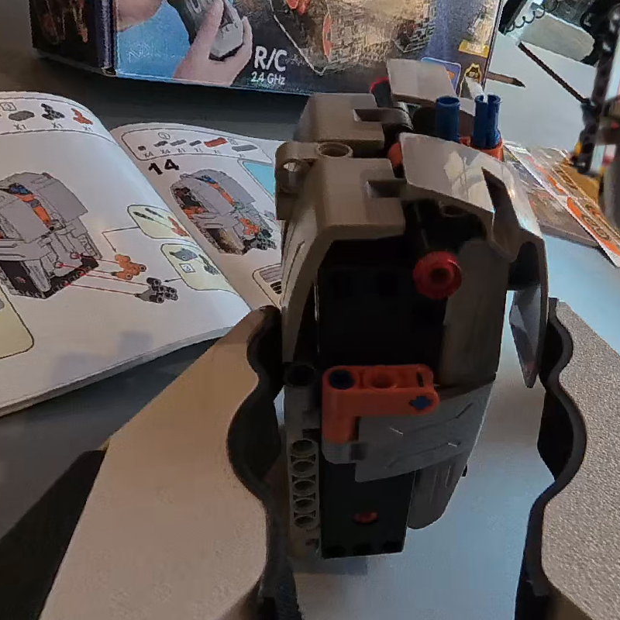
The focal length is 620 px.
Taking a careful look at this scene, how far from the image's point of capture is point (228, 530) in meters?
0.080

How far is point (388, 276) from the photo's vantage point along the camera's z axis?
0.375 feet

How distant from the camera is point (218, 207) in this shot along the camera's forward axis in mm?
279

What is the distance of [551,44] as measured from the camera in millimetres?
3961

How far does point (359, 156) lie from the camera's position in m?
0.131

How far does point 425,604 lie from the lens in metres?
0.183
